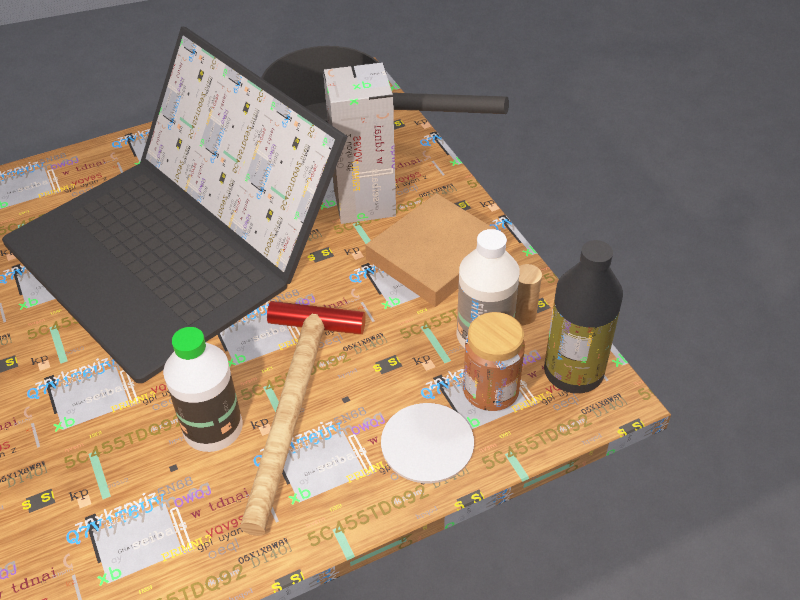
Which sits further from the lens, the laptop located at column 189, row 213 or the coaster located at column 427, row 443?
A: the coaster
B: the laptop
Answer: B
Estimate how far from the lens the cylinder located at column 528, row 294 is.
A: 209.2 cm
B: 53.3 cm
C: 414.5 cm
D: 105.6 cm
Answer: D
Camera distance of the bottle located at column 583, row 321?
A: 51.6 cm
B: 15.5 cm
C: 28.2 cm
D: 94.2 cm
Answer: D
